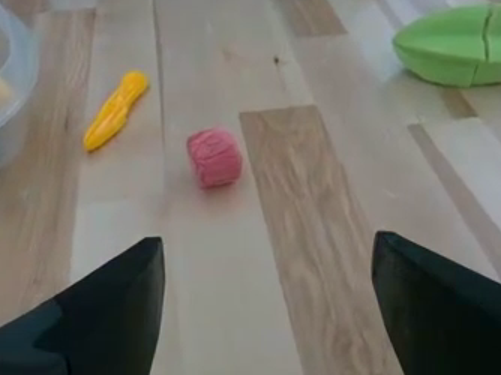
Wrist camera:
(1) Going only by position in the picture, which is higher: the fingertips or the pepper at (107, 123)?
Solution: the pepper at (107, 123)
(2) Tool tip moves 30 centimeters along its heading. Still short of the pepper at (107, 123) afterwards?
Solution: no
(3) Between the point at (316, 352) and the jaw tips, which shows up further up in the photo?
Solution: the jaw tips
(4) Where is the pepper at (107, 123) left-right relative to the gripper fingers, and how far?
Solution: 74 millimeters left
